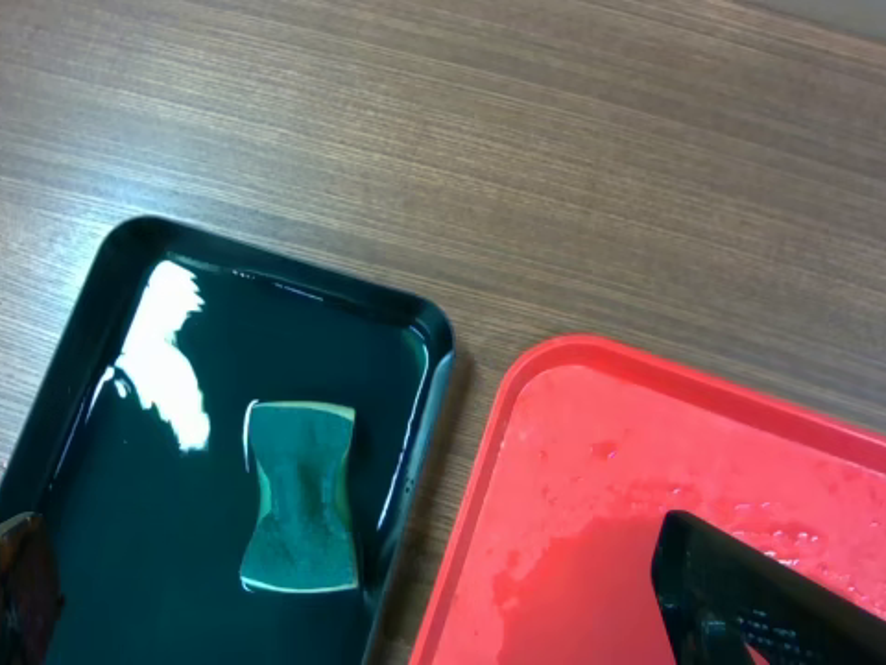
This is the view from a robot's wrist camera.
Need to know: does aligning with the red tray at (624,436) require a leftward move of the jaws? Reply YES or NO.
NO.

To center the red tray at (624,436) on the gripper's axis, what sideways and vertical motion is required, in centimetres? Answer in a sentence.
In the gripper's own frame, pointing the fingers straight at the red tray at (624,436) calls for a shift of 14.3 cm right and 11.8 cm down.

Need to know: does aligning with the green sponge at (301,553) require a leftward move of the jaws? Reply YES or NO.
YES.

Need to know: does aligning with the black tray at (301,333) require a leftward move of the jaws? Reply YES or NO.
YES.

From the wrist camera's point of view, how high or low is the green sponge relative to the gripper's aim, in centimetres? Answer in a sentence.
Shift 14.2 cm down to line up.

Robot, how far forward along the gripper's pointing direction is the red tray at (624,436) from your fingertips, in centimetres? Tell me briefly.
Still 19.3 cm.

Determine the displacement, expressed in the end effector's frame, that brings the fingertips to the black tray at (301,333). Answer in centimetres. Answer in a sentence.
It's 3.0 cm left, 7.3 cm down and 22.6 cm forward in the gripper's frame.

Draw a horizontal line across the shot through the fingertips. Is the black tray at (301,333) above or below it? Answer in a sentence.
In the shot, the black tray at (301,333) is above the fingertips.

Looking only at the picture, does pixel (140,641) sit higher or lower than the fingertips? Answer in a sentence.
Pixel (140,641) is lower in the picture.

